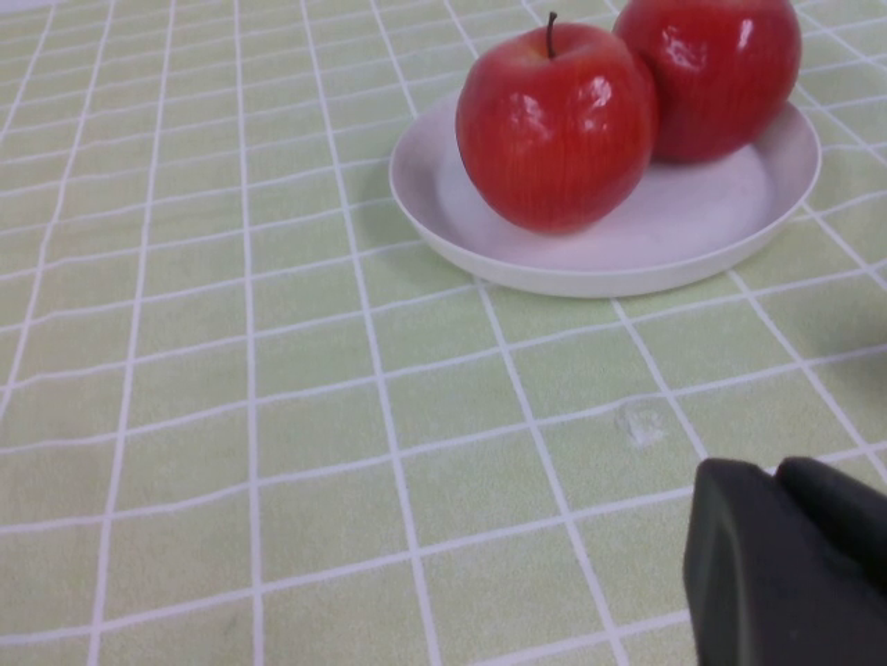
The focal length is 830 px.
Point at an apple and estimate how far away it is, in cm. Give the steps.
Position in the image: (556, 107)
Edges: (470, 178), (647, 72)
Size in pixels = sqrt((647 - 470)**2 + (178 - 72)**2) = 206 px
True size ~ 7.8 cm
Depth = focal length * true size / size in pixels = 830 * 7.8 / 206 = 31.4 cm
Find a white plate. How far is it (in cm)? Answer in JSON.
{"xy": [690, 221], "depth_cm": 35.4}
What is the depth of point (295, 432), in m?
0.298
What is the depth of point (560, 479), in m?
0.267
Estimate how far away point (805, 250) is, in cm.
33.2
